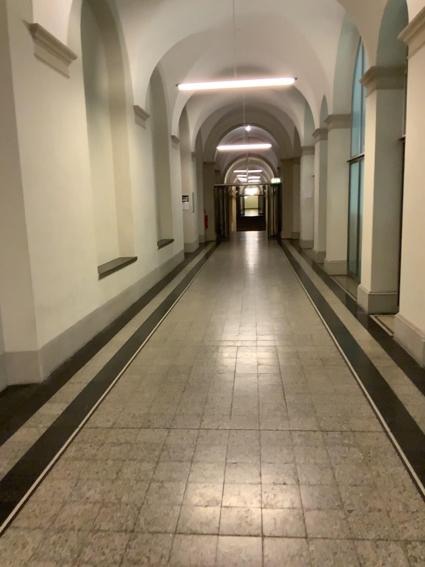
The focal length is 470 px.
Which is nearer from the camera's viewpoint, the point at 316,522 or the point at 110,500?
the point at 316,522

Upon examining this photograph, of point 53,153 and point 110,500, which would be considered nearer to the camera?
point 110,500

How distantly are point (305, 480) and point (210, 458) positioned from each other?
1.87 ft

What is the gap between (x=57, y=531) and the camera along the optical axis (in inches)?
85.7

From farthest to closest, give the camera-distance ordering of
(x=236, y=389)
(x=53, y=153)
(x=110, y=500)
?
(x=53, y=153) > (x=236, y=389) > (x=110, y=500)

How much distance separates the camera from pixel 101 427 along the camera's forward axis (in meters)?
3.20

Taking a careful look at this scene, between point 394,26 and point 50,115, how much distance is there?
337 centimetres

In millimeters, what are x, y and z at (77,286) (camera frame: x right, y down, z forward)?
(-1394, 88, 4848)

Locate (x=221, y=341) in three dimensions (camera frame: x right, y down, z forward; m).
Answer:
(0.10, 0.68, 4.99)

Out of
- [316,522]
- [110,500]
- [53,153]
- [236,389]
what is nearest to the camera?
[316,522]

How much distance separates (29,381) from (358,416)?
2777 mm

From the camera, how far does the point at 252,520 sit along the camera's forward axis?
87.7 inches

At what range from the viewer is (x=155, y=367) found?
4309 millimetres

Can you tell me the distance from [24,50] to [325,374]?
3749mm

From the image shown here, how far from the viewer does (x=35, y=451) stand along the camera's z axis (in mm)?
2893

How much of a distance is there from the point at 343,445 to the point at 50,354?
2.77 meters

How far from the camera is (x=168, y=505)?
92.6 inches

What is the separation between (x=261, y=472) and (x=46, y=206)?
3044 mm

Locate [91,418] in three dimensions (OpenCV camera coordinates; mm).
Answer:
(-864, 1010, 3336)

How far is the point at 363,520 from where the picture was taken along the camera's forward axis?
221 cm

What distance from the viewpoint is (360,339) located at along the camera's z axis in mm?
4922

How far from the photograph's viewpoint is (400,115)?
4.70m
